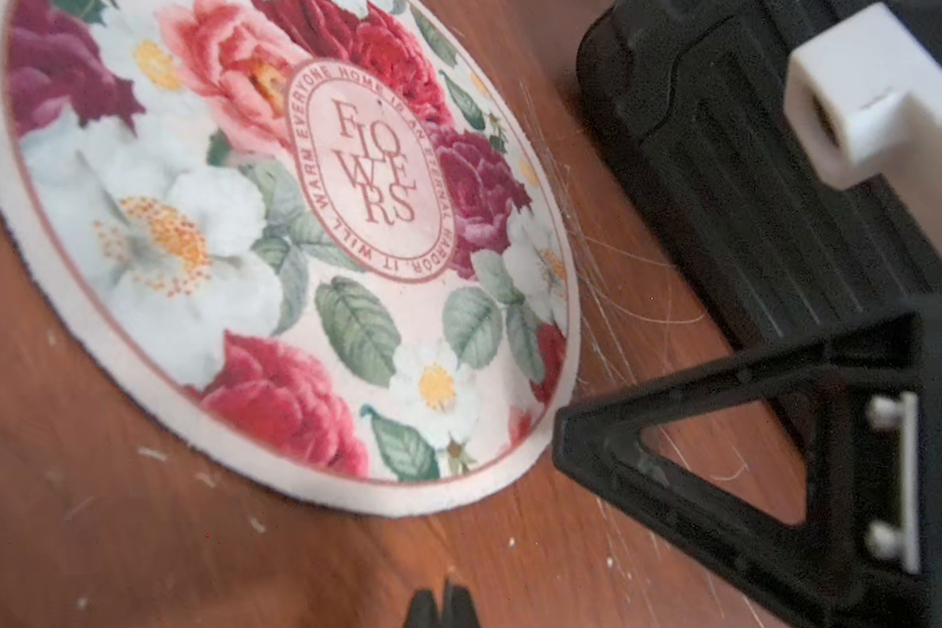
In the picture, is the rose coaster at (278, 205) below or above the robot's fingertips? Above
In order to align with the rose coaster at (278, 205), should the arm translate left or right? Left
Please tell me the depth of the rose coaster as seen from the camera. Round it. About 5 inches
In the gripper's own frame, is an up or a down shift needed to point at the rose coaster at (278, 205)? Up
